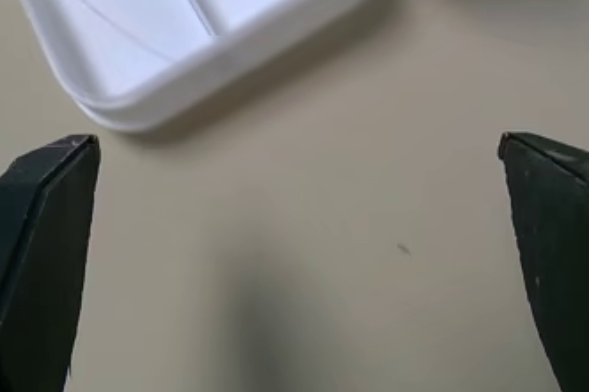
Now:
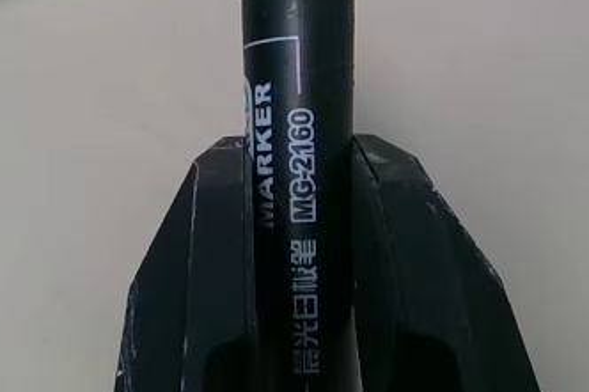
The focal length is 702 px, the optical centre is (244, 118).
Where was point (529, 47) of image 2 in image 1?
out of view
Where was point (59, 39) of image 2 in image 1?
[292, 141]
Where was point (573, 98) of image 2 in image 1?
out of view
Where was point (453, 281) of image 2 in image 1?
on the gripper
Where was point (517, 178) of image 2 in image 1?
out of view
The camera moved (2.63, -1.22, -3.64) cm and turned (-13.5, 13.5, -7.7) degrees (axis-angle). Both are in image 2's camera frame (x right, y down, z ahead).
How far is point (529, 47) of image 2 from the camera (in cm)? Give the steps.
In image 1: out of view, so can't triangulate
Depth by eye ≈ 20.8 cm
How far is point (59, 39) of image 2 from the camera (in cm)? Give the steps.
In image 1: (292, 141)
Lens distortion: small
Corrected for the turn = (292, 141) rotated by (13.5, -13.5, 7.7) degrees = (132, -32)
Parallax in x = 132 − 59 = 73 px
Pixels from centre = 132 − 244 = -112 px
Depth = (focal length × move right − pixels from centre × move ahead) ÷ parallax = (702 × 2.63 − (-112) × (-3.64)) ÷ 73 = (1846.26 − 407.68) ÷ 73 = 1438.58 ÷ 73 = 19.7 cm
